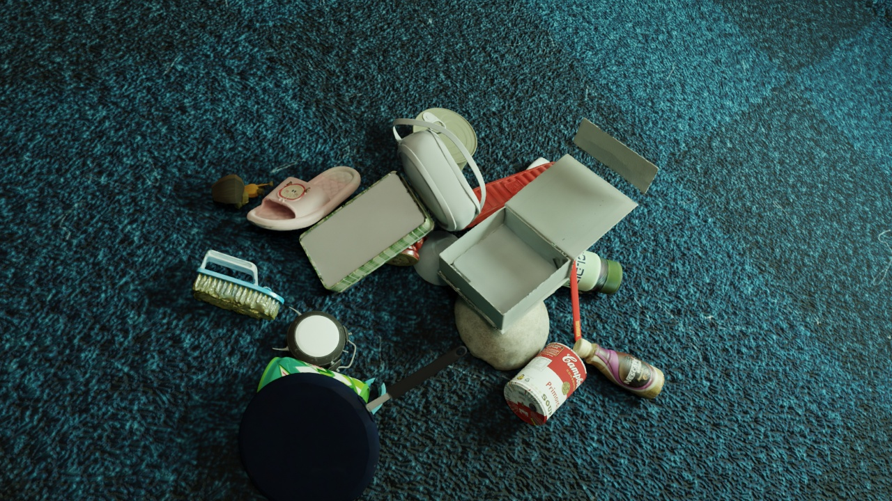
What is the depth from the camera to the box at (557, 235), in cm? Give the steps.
Edges: (465, 304), (631, 150)
Real size across the line of sight ≈ 38.6 cm
Size in pixels = √((631 - 465)² + (304 - 150)²) = 226 px
Focal length ≈ 640 px
Distance from the camera = focal length · real size / size in pixels = 640 · 38.6 / 226 = 109.3 cm
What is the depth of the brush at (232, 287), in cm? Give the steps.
Edges: (197, 271), (284, 299)
Real size across the line of sight ≈ 14.1 cm
Size in pixels = √((284 - 197)² + (299 - 271)²) = 91 px
Distance from the camera = focal length · real size / size in pixels = 640 · 14.1 / 91 = 99.2 cm
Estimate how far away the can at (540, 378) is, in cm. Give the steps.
Edges: (515, 414), (576, 353)
Real size across the line of sight ≈ 14.3 cm
Size in pixels = √((576 - 515)² + (414 - 353)²) = 86 px
Distance from the camera = focal length · real size / size in pixels = 640 · 14.3 / 86 = 106.4 cm
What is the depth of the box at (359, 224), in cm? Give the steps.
Edges: (314, 268), (417, 197)
Real size across the line of sight ≈ 20.5 cm
Size in pixels = √((417 - 314)² + (268 - 197)²) = 125 px
Distance from the camera = focal length · real size / size in pixels = 640 · 20.5 / 125 = 105.0 cm
